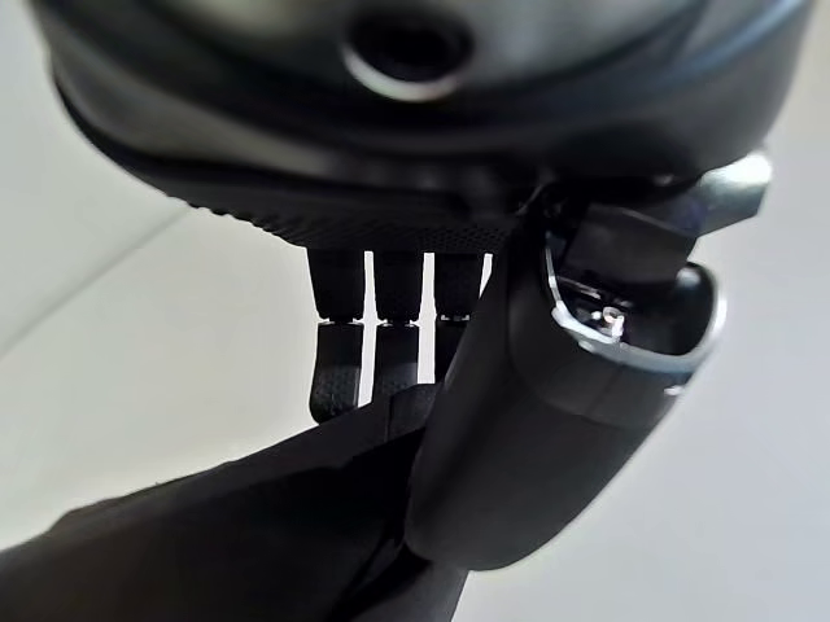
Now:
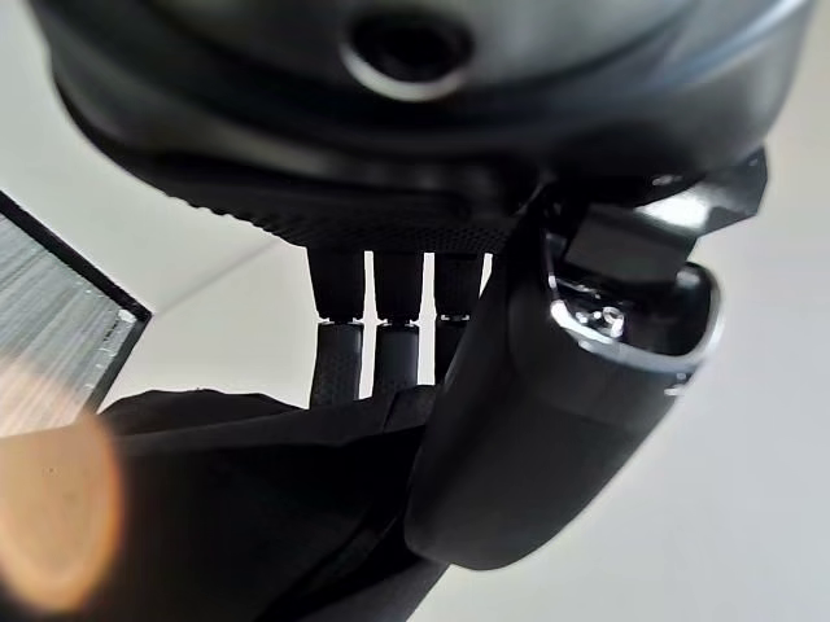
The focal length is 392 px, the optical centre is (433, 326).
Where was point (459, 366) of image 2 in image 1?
on the gripper
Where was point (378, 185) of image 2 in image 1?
on the gripper
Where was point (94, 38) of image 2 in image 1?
on the gripper
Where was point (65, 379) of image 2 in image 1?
out of view
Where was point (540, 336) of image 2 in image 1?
on the gripper
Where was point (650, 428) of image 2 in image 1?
on the gripper
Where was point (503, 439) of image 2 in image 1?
on the gripper
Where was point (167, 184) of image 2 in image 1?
on the gripper
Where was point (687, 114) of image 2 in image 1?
on the gripper
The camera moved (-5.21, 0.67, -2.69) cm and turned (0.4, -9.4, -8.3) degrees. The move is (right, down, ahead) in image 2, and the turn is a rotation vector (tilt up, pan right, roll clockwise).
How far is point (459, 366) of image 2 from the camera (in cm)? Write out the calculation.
In image 1: it moves with the camera, so can't triangulate
Estimated depth ≈ 6.7 cm
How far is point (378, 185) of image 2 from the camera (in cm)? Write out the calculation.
In image 1: it moves with the camera, so can't triangulate
Estimated depth ≈ 5.8 cm
